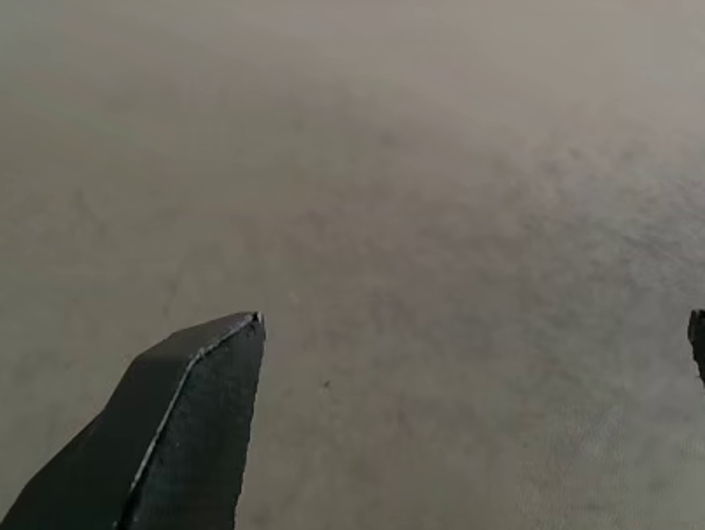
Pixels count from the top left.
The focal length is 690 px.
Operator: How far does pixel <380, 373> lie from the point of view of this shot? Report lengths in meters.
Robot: 0.173
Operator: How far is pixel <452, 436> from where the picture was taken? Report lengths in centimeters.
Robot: 16.2
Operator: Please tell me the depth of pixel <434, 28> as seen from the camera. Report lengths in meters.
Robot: 0.362
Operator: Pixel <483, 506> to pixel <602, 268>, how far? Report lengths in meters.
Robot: 0.108
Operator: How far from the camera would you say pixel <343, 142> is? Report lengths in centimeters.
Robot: 25.1
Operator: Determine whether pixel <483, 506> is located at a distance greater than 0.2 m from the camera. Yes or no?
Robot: no
